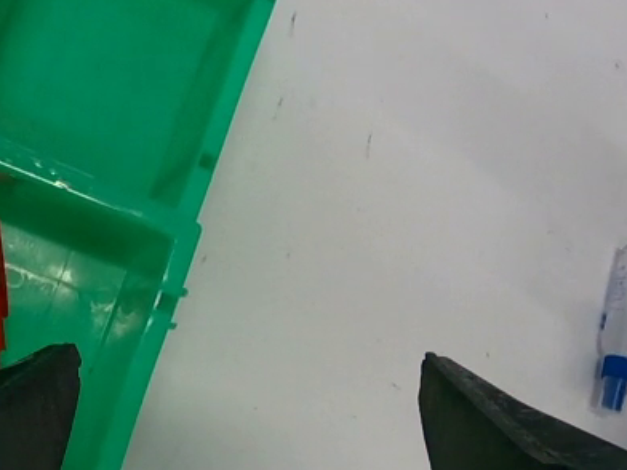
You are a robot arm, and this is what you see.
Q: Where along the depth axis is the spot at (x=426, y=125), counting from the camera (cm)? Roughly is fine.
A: 43
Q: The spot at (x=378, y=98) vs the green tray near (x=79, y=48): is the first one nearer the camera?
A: No.
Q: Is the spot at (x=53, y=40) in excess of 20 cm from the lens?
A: Yes.
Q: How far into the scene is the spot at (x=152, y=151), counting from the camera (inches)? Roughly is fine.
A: 13
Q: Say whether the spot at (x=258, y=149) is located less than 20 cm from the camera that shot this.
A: No.
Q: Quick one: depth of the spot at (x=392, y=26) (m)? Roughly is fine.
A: 0.43
